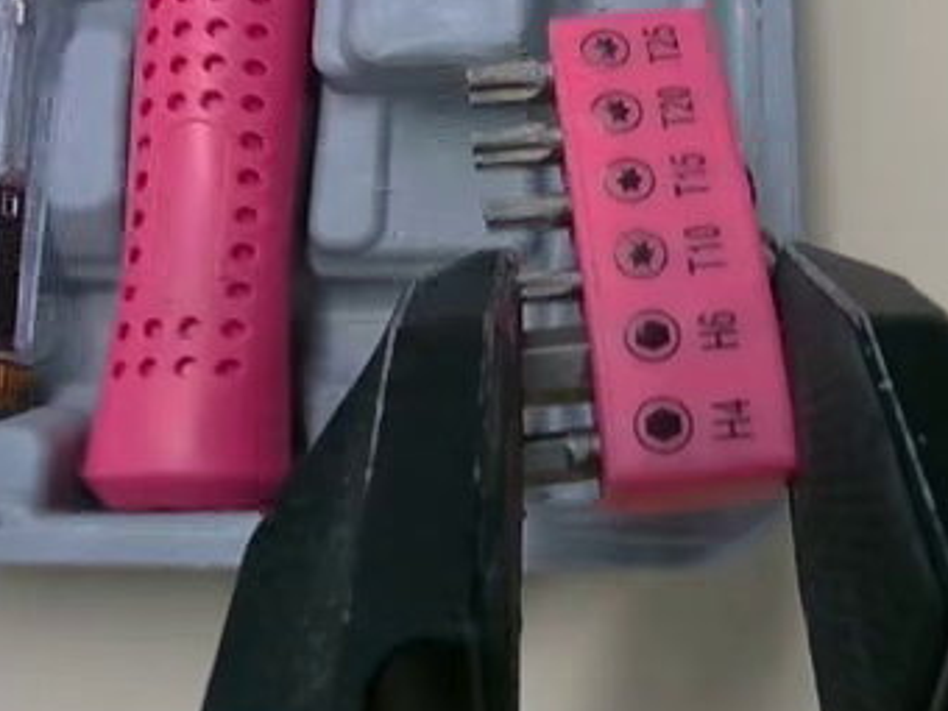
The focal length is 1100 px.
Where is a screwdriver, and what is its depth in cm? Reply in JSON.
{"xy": [190, 430], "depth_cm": 11.8}
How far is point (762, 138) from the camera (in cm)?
12.2
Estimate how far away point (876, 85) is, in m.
0.138
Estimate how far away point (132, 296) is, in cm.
12.4
